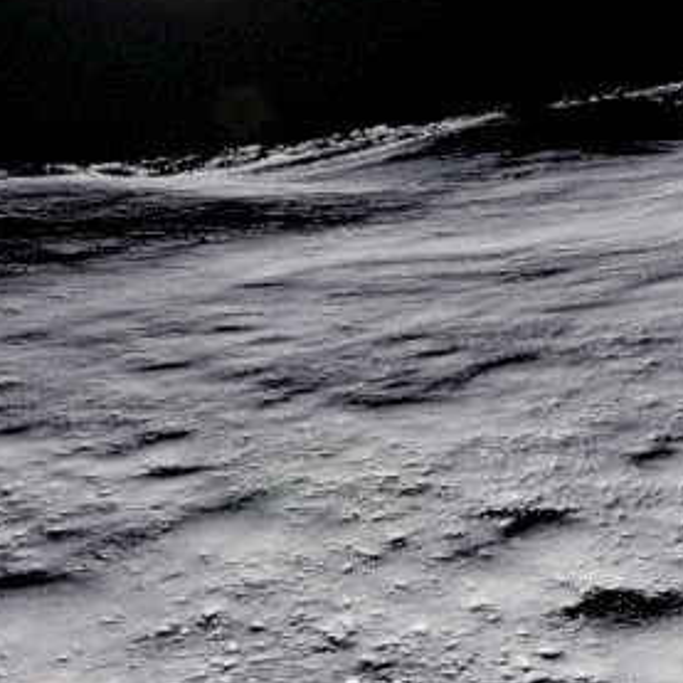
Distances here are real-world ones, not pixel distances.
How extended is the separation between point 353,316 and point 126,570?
25.0ft

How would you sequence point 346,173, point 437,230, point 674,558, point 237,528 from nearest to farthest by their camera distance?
point 674,558, point 237,528, point 437,230, point 346,173

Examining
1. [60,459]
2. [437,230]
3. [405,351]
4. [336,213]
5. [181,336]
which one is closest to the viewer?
[60,459]

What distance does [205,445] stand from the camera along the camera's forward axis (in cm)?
794

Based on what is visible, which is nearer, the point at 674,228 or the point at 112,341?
the point at 112,341

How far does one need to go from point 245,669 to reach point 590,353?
586 centimetres

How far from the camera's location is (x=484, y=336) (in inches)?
419

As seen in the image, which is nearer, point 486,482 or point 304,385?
point 486,482

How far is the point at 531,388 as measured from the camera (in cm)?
830

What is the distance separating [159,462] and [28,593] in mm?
2297

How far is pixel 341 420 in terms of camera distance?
26.8 feet

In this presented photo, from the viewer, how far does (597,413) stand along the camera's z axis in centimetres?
738

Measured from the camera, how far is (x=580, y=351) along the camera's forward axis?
9.16m

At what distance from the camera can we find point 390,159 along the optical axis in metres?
40.8

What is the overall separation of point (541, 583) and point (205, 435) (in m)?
4.24

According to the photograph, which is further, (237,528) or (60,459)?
(60,459)

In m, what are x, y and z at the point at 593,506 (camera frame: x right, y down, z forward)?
(1.61, 1.01, 5.63)

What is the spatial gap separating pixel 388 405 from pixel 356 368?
5.38 feet

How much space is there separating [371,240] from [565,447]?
45.3ft

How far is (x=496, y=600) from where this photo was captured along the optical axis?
4.70 m

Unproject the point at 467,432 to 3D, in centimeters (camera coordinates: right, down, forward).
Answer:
(107, 73, 732)

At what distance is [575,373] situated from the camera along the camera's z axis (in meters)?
8.50

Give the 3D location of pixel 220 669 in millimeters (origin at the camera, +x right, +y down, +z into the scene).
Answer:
(-645, 1630, 4367)
